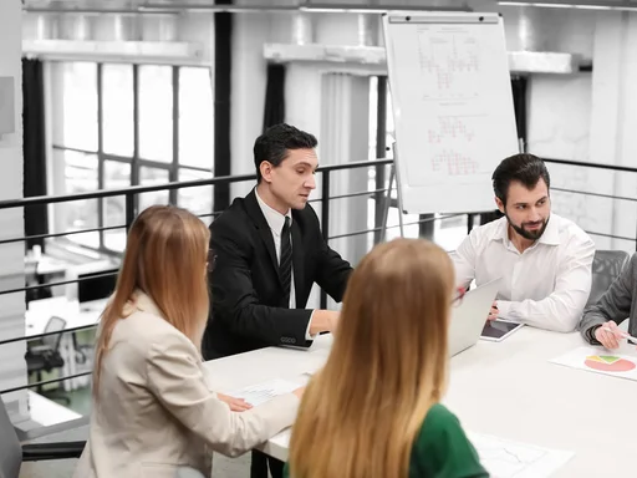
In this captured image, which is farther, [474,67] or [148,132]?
[148,132]

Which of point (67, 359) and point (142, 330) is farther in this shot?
point (67, 359)

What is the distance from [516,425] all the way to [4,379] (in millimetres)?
3819

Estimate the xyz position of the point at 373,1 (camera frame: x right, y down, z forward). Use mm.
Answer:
(415, -1778, 7456)

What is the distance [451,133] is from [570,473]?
266 centimetres

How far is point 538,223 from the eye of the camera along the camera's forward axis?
301cm

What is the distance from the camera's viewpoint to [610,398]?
2.32 meters

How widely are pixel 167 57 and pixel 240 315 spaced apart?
6.71 m

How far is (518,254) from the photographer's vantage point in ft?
10.1

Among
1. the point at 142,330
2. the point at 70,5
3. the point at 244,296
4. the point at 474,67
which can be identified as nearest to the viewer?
the point at 142,330

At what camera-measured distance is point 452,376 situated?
2464 mm

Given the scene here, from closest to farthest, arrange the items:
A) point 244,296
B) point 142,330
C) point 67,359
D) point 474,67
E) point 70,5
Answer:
point 142,330, point 244,296, point 474,67, point 70,5, point 67,359

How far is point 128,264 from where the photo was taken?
6.35 ft

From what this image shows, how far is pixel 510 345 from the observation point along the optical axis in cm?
274

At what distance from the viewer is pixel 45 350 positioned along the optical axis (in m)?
9.60

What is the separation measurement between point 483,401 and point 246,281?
798 millimetres

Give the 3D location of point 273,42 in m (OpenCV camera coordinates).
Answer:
(-0.39, -1.67, 8.50)

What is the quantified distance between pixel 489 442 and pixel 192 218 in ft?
2.45

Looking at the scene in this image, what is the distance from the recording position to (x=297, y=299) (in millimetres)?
2997

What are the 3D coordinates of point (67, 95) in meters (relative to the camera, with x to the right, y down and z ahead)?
(-2.68, -1.54, 10.68)

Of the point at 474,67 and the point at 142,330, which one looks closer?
the point at 142,330

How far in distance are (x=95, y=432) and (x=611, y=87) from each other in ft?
16.6

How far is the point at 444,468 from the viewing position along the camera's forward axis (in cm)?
144
